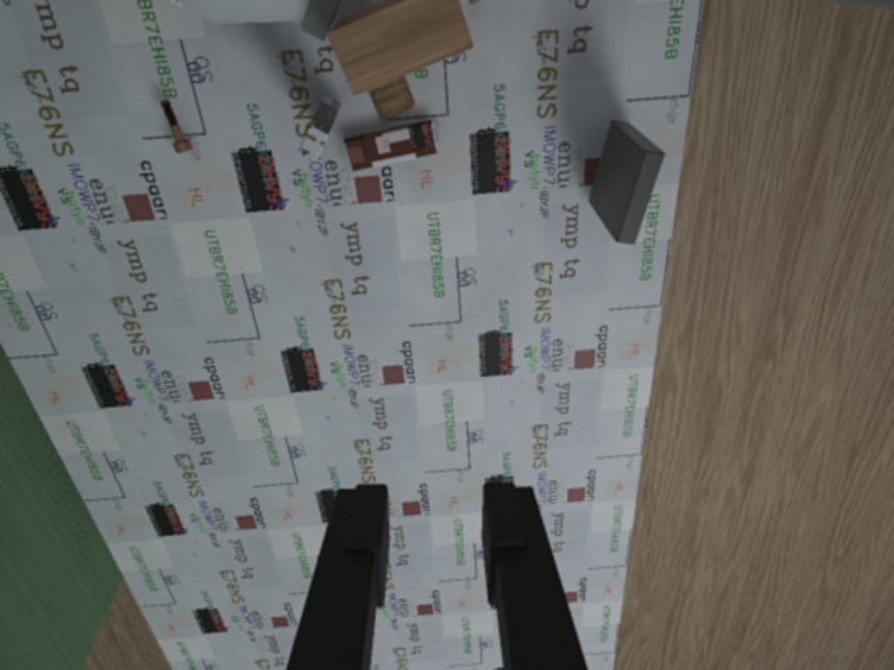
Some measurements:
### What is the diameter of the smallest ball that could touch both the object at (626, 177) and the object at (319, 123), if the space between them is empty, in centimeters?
17 centimetres

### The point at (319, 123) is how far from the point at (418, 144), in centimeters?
8 centimetres

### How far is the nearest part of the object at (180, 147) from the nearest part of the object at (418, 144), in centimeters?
10 centimetres

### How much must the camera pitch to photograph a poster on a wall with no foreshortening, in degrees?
58°

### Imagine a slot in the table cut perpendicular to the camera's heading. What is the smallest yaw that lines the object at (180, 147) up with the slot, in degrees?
79°

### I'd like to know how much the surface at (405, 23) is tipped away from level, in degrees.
0°

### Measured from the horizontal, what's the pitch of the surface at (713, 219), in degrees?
0°

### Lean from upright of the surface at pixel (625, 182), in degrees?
0°

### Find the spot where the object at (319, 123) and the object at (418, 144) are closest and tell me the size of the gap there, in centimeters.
1 centimetre

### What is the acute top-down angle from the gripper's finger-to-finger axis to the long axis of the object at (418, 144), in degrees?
11°

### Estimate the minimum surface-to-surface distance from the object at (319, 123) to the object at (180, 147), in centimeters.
8 centimetres

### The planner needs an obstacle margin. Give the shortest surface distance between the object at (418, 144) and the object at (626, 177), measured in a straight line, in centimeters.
11 centimetres

